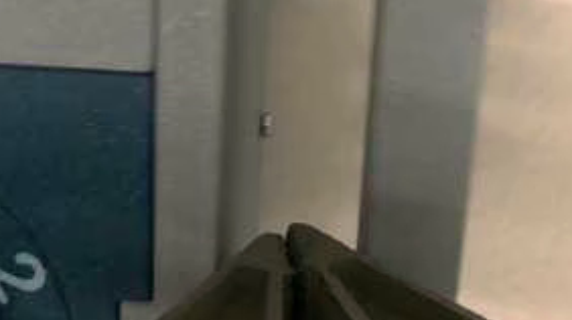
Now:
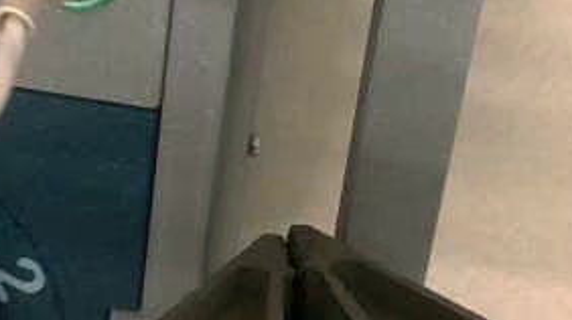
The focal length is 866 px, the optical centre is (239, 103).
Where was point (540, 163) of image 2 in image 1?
[546, 190]
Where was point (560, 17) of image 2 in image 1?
[567, 42]
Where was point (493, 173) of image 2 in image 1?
[499, 200]
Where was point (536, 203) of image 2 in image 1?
[542, 231]
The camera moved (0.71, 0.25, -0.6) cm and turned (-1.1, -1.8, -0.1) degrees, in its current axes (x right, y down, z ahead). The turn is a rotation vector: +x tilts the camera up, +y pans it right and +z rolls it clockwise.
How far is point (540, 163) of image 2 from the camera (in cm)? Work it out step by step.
Match in image 1: (546, 190)
Lens distortion: small
Corrected for the turn = (546, 190) rotated by (1.1, 1.8, 0.1) degrees = (576, 175)
Disparity in x = 576 − 540 = 36 px
Pixels from centre = 576 − 239 = 337 px
Depth = (focal length × move right − pixels from centre × move ahead) ÷ disparity = (866 × 0.71 − 337 × (-0.6)) ÷ 36 = (614.86 − (-202.2)) ÷ 36 = 817.06 ÷ 36 = 22.7 cm
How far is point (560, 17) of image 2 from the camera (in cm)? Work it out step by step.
Match in image 1: (567, 42)
Lens distortion: small
Corrected for the turn = (567, 42) rotated by (1.1, 1.8, 0.1) degrees = (599, 25)
Disparity in x = 599 − 560 = 39 px
Pixels from centre = 599 − 239 = 360 px
Depth = (focal length × move right − pixels from centre × move ahead) ÷ disparity = (866 × 0.71 − 360 × (-0.6)) ÷ 39 = (614.86 − (-216)) ÷ 39 = 830.86 ÷ 39 = 21.3 cm
